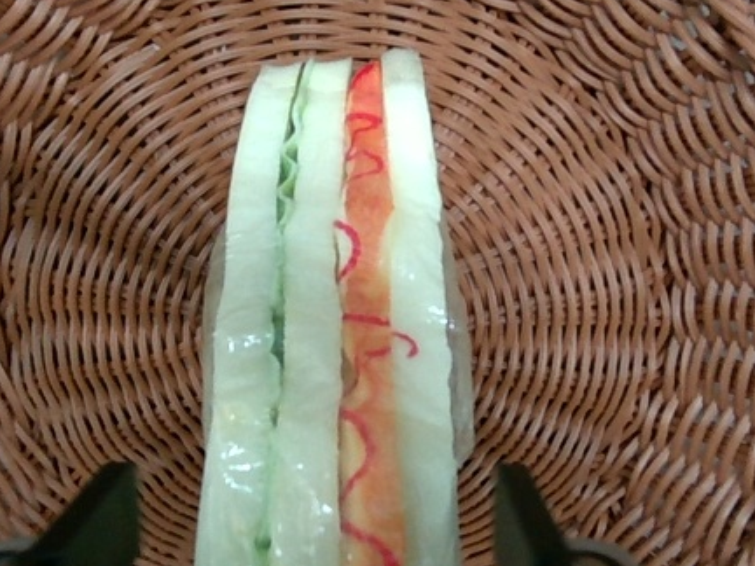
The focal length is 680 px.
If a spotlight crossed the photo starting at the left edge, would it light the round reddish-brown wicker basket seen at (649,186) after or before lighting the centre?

after

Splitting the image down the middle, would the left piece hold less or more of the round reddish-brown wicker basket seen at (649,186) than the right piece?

less

